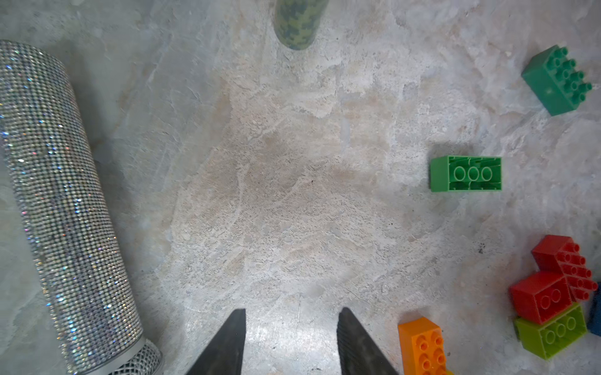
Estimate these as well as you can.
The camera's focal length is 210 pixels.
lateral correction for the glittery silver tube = Left.
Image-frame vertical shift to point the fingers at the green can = Up.
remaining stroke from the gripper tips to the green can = 14cm.
